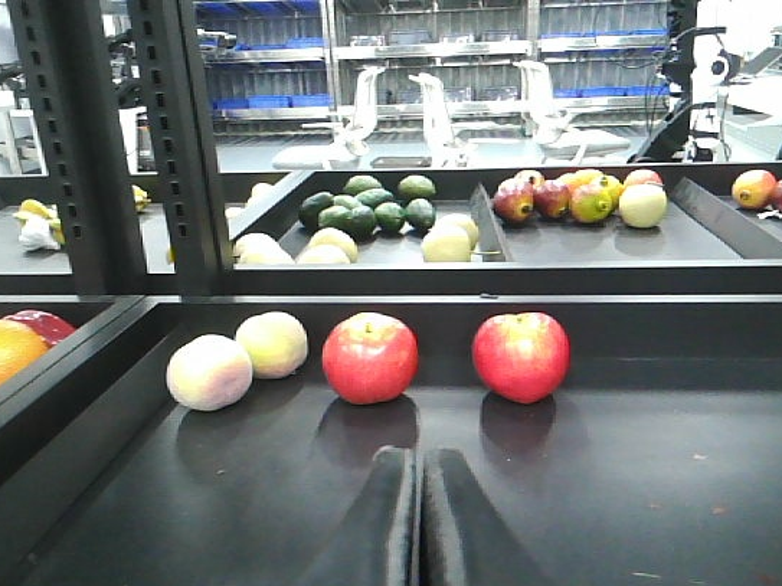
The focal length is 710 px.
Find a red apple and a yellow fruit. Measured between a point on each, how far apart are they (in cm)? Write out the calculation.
Red apple: pixel (370, 349), depth ~ 70.3 cm
Yellow fruit: pixel (274, 339), depth ~ 77.9 cm
Gap in the image plane ~ 11.0 cm
Depth gap = 77.9 - 70.3 = 7.6 cm
Total distance = sqrt(gap in the image plane**2 + depth gap**2) = sqrt(11.0**2 + 7.6**2) = 13.4 cm
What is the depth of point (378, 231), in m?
1.37
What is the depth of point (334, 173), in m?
1.59
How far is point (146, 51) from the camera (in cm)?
77.4
